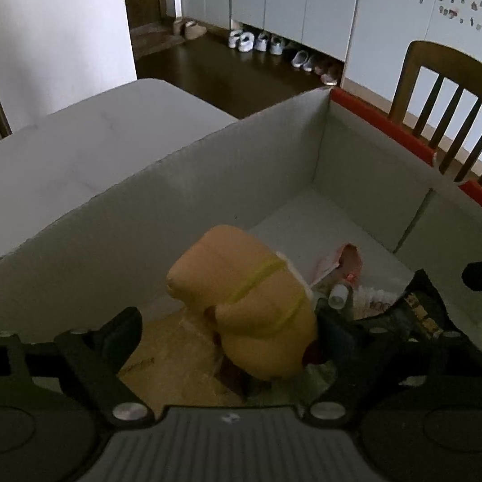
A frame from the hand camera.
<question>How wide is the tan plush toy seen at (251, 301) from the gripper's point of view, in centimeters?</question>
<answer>approx. 4.1 cm</answer>
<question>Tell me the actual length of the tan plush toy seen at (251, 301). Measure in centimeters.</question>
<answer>approx. 6.3 cm</answer>
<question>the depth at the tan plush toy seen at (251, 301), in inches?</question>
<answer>approx. 4.9 in</answer>
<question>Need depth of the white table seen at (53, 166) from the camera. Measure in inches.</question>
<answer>approx. 13.2 in</answer>
